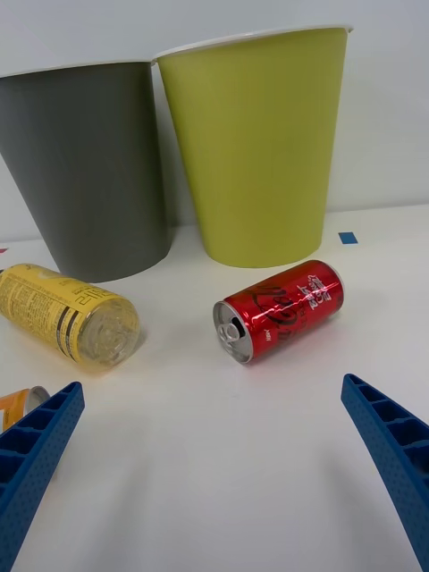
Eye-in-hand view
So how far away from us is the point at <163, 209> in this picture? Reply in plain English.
The distance from the camera to the point at <163, 209> is 18.3 in.
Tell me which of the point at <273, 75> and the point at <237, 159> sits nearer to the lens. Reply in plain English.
Between the point at <273, 75> and the point at <237, 159>, the one that comes first in depth is the point at <273, 75>.
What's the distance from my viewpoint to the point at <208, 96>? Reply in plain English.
The point at <208, 96> has a depth from the camera of 12.7 in.
